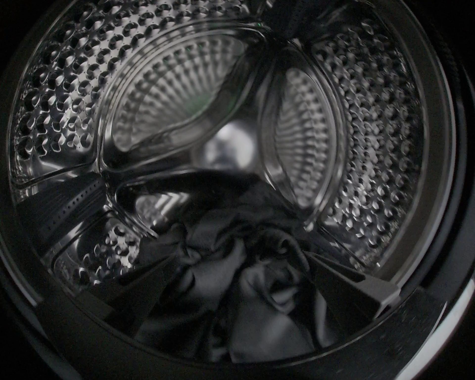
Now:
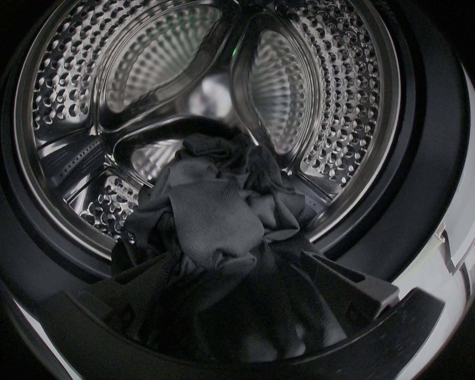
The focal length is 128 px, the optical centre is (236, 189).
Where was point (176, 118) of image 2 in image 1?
[190, 170]
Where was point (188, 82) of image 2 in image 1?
[208, 126]
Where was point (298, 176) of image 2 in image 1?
[320, 231]
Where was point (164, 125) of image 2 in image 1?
[176, 175]
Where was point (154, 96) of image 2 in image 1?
[168, 138]
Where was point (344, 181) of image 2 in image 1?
[373, 241]
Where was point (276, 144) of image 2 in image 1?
[298, 195]
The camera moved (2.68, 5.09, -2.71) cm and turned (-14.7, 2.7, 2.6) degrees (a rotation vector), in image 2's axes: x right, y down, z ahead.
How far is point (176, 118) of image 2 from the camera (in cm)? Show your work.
Same point in image 1: (190, 170)
Lens distortion: too large to triangulate
Estimated depth ≈ 18.6 cm
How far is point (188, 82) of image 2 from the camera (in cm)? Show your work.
Same point in image 1: (208, 126)
Lens distortion: too large to triangulate
Estimated depth ≈ 16.2 cm
